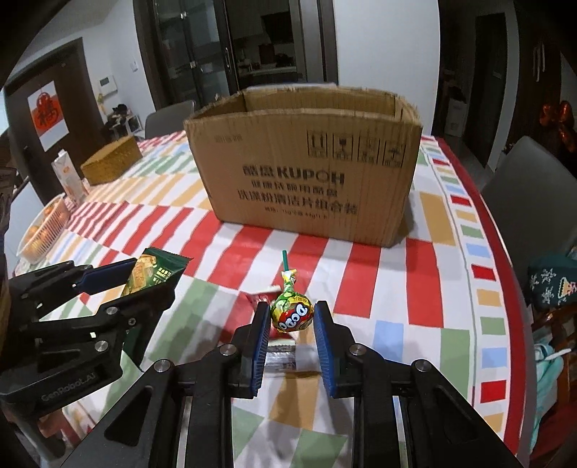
Q1. What's the depth of the woven box at (x=111, y=158) in this frame?
A1. Its depth is about 472 millimetres.

Q2. How far off is the lollipop at (x=291, y=312) from the striped cloth at (x=360, y=266)?
A2. It comes to 138 millimetres.

Q3. Does the point at (x=377, y=340) sit beyond the 82 millimetres mark from the camera?
A3. Yes.

Q4. Is the striped cloth at (x=360, y=266) farther from the camera than the lollipop at (x=291, y=312), or is it the other way around?
A4. The striped cloth is the farther one.

